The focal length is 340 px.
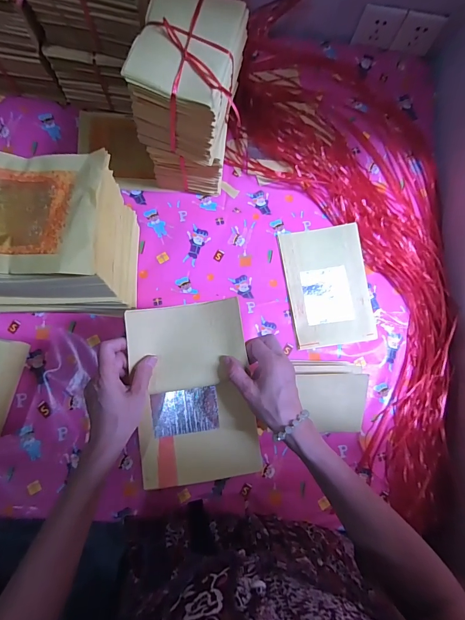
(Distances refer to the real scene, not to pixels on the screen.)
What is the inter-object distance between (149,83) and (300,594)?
1.863 ft

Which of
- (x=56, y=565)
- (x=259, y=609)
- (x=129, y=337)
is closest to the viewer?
(x=259, y=609)

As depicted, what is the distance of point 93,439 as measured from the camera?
38.9cm

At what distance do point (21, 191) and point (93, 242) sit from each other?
0.428 feet

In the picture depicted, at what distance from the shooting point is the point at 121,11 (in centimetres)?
47.4

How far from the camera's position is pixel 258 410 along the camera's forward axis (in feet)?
1.315

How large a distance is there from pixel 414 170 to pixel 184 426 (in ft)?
2.240

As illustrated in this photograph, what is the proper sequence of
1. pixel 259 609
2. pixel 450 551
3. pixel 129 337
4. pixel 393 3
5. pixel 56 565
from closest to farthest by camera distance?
pixel 259 609 → pixel 56 565 → pixel 129 337 → pixel 450 551 → pixel 393 3

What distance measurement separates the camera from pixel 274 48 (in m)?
0.714

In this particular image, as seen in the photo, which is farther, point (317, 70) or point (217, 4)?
point (317, 70)

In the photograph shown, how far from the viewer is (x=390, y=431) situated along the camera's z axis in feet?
2.038

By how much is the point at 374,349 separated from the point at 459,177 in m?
0.382

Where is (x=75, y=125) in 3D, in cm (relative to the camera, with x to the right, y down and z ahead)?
(-30.9, -36.5, 66.1)

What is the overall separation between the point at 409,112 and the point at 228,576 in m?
0.884

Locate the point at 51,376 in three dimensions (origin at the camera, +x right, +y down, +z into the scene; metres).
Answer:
(-0.319, 0.117, 0.592)

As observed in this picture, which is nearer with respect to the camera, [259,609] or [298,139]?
[259,609]

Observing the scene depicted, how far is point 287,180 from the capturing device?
0.680 m

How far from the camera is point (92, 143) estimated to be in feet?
2.126

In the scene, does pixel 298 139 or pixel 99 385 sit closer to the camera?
pixel 99 385

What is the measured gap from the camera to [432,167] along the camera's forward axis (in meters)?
0.695

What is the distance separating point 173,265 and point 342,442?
455 millimetres

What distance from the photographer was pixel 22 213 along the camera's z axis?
1.371ft

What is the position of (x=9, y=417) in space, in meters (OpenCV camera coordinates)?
(-0.380, 0.183, 0.573)
